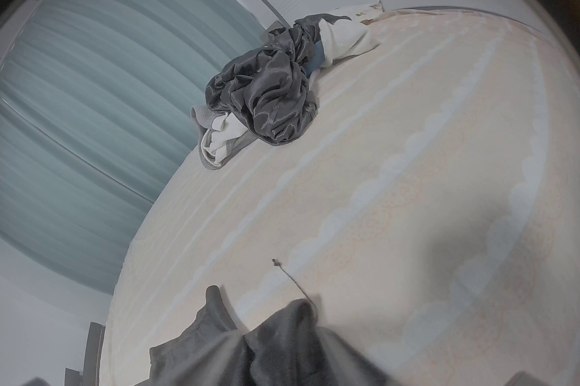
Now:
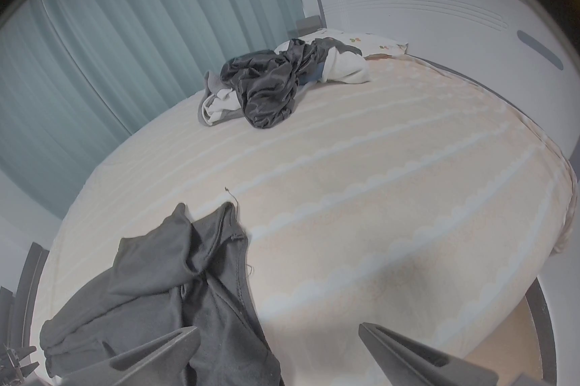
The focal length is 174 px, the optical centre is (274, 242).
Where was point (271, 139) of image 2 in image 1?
[313, 149]
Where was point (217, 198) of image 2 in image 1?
[264, 283]
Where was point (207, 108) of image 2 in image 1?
[208, 148]
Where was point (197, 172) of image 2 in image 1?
[220, 238]
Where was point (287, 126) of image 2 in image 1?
[325, 123]
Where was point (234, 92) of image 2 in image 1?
[231, 115]
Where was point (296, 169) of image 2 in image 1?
[395, 187]
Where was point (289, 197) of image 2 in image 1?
[421, 256]
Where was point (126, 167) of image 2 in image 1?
[150, 241]
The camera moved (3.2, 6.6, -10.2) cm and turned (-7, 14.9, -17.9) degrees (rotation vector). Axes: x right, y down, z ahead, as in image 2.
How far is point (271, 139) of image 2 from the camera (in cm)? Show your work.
In image 1: (313, 149)
Lens distortion: too large to triangulate
Depth by eye ≈ 26.0 cm
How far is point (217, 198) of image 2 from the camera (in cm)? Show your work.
In image 1: (264, 283)
Lens distortion: small
With the camera's turn undone = (264, 283) rotated by (7, -14.9, 17.9) degrees = (209, 251)
Shift in y = 251 − 198 = 53 px
Pixels from centre = 251 − 242 = 9 px
Depth = (focal length × move down − pixels from centre × move ahead) ÷ shift = (174 × 6.6 − 9 × (-10.2)) ÷ 53 = (1148.4 − (-91.8)) ÷ 53 = 1240.2 ÷ 53 = 23.4 cm
